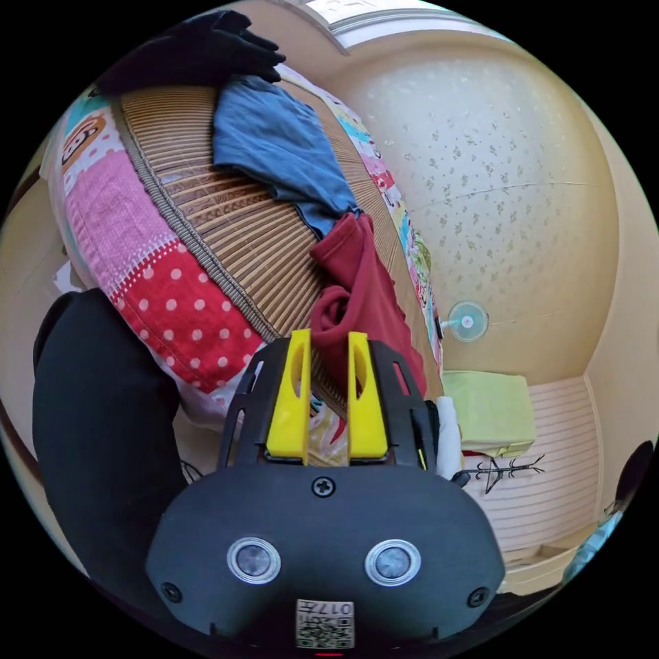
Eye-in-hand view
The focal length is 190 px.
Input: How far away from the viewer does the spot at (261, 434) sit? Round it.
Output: 0.06 m.
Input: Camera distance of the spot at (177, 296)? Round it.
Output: 0.10 m.
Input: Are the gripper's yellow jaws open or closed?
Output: The yellow jaws are open.
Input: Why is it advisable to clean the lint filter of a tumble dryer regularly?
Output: Regular cleaning maintains airflow and reduces the risk of fire.
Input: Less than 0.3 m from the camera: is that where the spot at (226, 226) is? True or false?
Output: True.
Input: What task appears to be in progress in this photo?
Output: Handling clothes on a bed
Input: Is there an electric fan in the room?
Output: Yes, there is an electric fan in the room.
